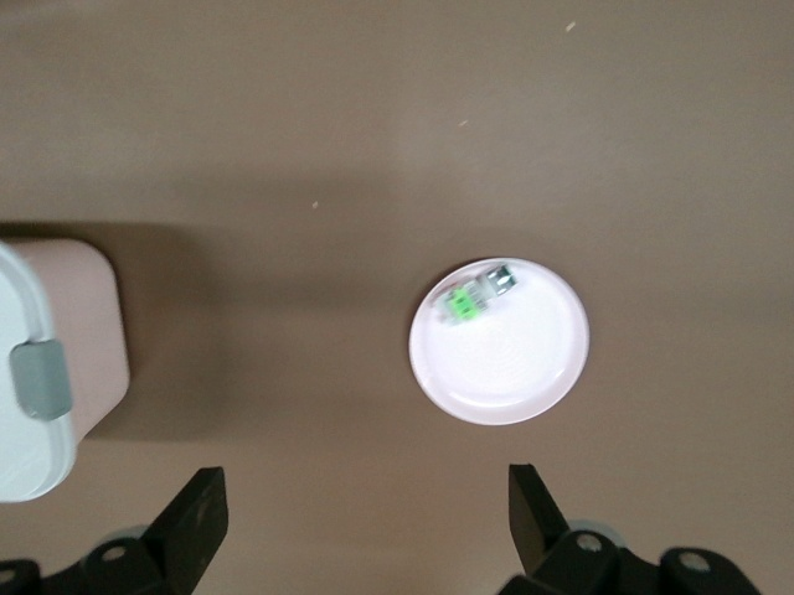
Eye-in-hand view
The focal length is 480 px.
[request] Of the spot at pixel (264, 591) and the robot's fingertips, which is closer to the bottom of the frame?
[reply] The spot at pixel (264, 591) is nearer the bottom of the frame than the robot's fingertips.
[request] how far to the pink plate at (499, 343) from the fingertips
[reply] I'd put it at 375mm.
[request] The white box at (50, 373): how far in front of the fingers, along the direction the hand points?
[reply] Estimated 220mm.
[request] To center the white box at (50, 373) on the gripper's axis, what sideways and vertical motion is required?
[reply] Move the gripper 269mm to the left and 26mm down.
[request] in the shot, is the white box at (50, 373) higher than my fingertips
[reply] Yes.
